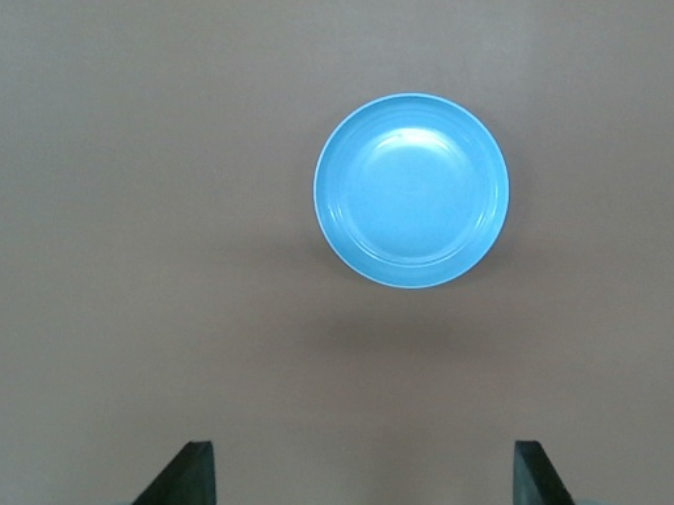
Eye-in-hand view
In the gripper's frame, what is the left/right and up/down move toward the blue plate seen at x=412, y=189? Right: 2.5cm, then up: 10.3cm
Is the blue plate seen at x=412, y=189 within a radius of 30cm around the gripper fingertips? No
